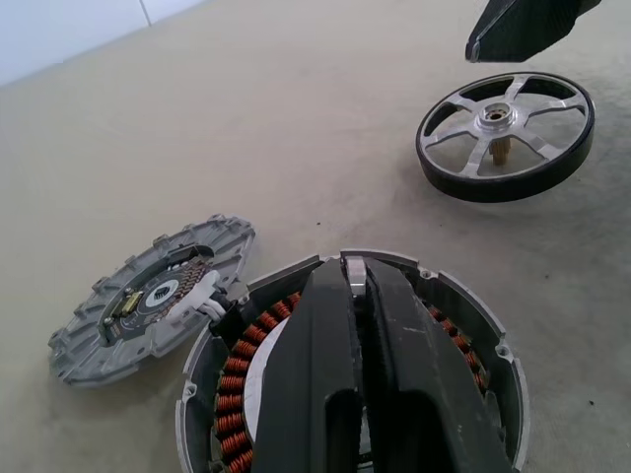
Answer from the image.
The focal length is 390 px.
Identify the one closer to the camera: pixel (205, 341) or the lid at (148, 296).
Closer: pixel (205, 341)
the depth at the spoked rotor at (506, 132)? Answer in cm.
I'd estimate 17.8 centimetres.
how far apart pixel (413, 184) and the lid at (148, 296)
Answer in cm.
Close to 13.8 centimetres.
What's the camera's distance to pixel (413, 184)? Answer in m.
About 0.203 metres from the camera.
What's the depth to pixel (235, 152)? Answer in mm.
The depth is 256 millimetres.
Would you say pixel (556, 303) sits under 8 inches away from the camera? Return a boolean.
true
